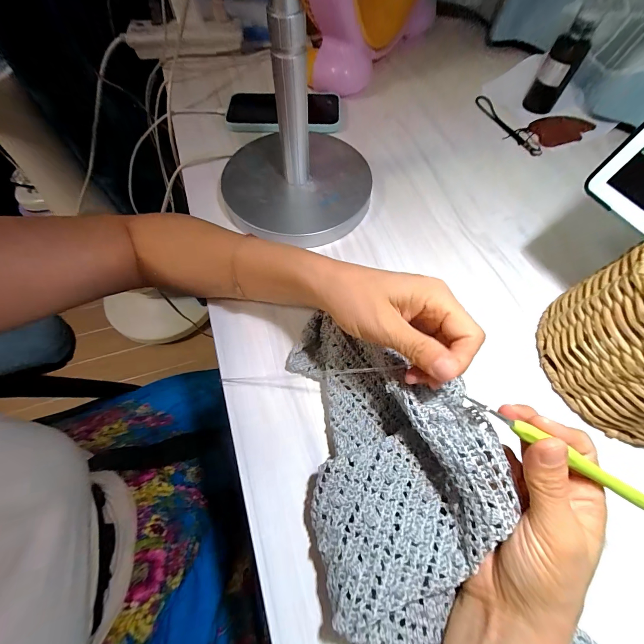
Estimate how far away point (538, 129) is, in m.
0.454
